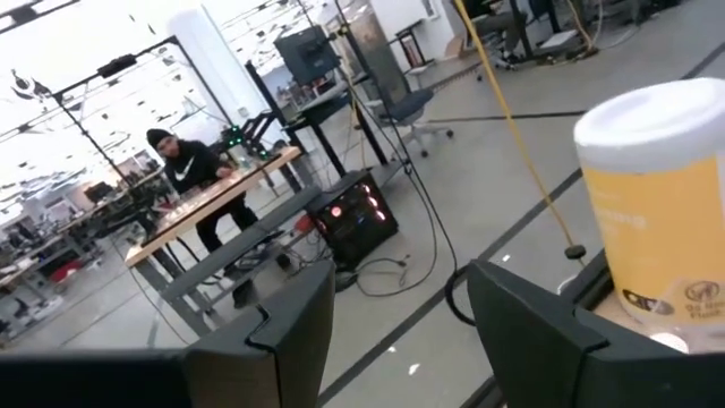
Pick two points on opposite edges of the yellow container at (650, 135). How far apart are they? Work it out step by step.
Actual size: about 22.0 cm
Opposite edges: (649, 87), (649, 322)
Size in pixels = 322 - 87 = 235 px
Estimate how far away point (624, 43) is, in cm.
342.6
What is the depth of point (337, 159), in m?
2.97
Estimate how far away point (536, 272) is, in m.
1.65
